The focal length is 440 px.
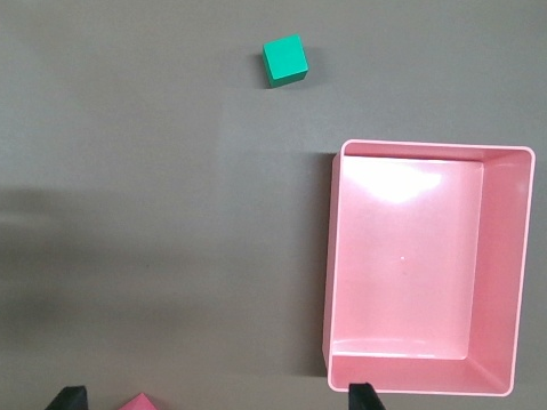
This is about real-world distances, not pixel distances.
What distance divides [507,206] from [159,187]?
482 mm

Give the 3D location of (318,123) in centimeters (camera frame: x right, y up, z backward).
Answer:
(6.3, 11.6, -64.7)

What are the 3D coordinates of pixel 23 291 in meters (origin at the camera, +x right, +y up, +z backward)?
(-0.374, -0.129, -0.630)

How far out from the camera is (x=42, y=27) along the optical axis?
619 millimetres

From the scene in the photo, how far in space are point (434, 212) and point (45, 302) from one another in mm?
592

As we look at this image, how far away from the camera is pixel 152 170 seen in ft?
2.08

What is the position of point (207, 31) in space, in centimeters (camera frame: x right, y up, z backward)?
(-9.4, 24.4, -63.2)

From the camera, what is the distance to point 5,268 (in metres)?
0.63

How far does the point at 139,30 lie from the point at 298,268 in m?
0.41

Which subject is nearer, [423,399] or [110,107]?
[110,107]

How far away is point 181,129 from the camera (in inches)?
25.02

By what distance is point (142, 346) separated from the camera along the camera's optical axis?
2.110 feet

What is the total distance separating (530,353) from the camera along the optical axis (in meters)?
0.68

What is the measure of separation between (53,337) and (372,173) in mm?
535

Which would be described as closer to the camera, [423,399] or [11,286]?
[11,286]

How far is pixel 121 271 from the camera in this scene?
63.7cm

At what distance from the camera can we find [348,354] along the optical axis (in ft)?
2.17

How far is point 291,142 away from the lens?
2.118 ft

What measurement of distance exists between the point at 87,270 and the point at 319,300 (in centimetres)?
34.7

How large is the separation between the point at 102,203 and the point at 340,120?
1.202 ft
